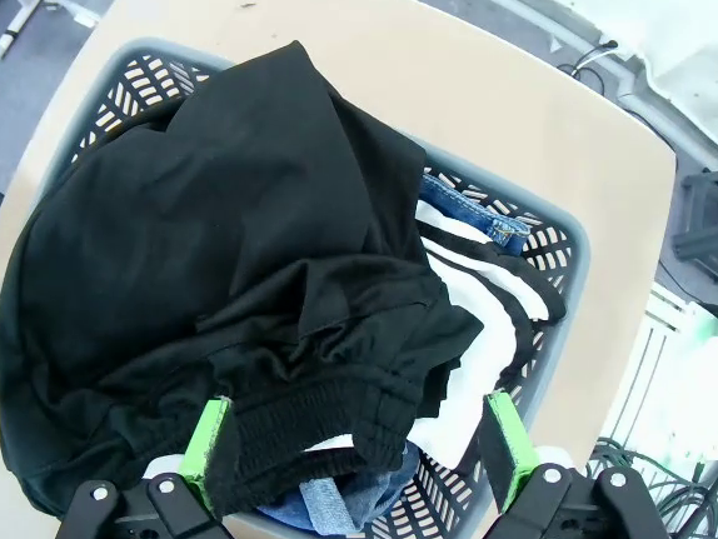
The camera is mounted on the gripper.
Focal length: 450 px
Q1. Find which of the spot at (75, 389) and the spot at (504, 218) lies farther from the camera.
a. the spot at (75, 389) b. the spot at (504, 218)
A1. b

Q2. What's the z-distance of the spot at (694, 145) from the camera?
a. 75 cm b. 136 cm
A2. b

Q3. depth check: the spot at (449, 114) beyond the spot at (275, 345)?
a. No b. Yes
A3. b

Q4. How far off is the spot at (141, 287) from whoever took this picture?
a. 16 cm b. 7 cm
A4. a

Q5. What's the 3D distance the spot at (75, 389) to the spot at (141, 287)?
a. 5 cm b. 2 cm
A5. a

